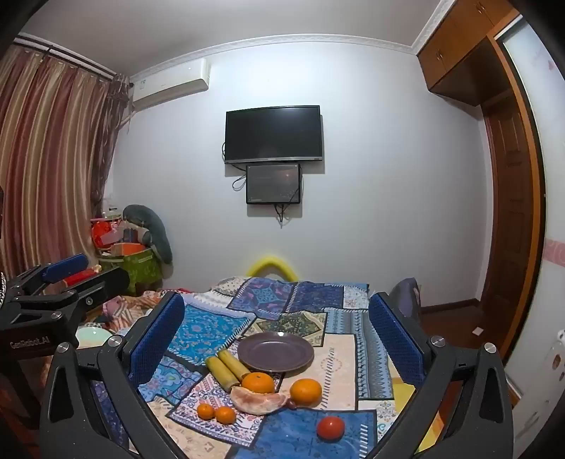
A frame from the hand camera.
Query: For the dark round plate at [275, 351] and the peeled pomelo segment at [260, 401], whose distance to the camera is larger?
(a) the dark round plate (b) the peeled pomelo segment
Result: (a) the dark round plate
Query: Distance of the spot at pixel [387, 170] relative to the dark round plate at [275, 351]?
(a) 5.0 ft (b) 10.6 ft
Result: (a) 5.0 ft
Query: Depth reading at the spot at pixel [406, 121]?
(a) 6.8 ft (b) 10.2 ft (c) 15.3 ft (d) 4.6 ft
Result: (d) 4.6 ft
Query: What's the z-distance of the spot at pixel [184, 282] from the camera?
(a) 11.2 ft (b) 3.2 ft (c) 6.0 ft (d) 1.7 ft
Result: (c) 6.0 ft
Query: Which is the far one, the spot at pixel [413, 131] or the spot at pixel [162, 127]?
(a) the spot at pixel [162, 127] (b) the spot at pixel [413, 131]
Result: (a) the spot at pixel [162, 127]
